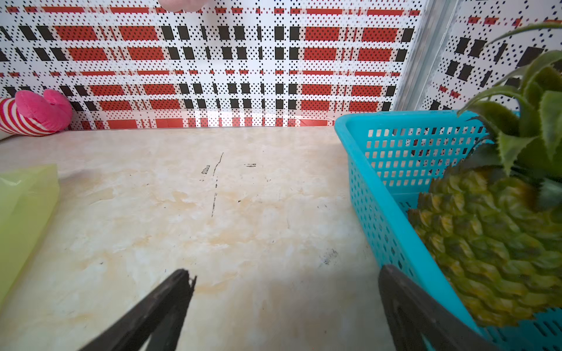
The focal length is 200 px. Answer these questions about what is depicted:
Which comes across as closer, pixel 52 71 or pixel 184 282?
pixel 184 282

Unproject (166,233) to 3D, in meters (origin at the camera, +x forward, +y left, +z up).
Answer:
(0.241, 0.144, -0.070)

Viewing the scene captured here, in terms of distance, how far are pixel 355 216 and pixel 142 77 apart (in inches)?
20.17

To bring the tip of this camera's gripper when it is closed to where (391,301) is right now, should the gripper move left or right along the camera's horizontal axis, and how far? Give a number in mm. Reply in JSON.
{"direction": "right", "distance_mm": 48}

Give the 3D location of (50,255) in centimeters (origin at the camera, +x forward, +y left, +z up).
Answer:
(21.8, 25.9, -8.6)

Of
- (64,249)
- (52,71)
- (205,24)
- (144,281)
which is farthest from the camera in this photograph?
(52,71)

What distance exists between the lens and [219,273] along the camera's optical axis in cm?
20.6

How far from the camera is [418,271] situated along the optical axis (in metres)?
0.102

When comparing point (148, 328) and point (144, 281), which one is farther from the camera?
point (144, 281)

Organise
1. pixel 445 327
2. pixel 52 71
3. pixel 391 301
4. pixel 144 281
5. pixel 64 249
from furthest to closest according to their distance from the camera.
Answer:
pixel 52 71, pixel 64 249, pixel 144 281, pixel 391 301, pixel 445 327

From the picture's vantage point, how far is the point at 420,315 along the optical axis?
0.229 feet

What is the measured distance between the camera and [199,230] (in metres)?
0.245

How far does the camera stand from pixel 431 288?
9.6cm

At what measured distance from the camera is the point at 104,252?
22.1 cm

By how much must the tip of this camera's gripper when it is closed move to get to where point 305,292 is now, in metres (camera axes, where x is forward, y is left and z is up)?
(0.098, -0.022, -0.059)

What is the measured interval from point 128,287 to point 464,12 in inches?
23.47

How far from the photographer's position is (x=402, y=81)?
0.439 meters

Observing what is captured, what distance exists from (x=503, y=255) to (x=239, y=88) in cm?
47.6

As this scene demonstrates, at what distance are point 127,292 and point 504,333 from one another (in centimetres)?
33.8

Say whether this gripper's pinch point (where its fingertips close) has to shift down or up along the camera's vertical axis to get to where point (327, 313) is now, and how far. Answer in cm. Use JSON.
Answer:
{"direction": "down", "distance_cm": 6.9}

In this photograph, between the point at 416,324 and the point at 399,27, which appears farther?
the point at 399,27

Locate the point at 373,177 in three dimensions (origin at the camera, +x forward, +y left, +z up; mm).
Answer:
(160, -74, -4)

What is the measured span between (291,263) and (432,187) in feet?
0.494

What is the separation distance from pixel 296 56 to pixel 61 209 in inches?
18.14

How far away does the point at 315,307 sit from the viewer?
0.183m

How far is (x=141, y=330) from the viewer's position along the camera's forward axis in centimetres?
6.6

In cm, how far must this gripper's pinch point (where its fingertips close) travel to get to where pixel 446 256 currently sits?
12.3
